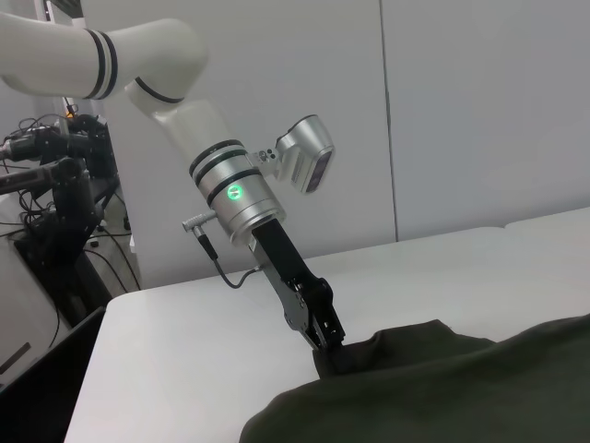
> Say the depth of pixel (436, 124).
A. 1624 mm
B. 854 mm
B. 854 mm
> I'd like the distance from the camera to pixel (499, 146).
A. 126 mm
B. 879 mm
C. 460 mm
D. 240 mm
B. 879 mm
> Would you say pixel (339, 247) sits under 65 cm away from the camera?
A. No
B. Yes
A. No
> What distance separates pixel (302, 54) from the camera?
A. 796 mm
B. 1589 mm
A. 796 mm
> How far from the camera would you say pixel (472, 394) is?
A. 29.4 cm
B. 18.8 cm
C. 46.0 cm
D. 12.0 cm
C. 46.0 cm
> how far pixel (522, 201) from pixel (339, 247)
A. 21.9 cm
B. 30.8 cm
B. 30.8 cm
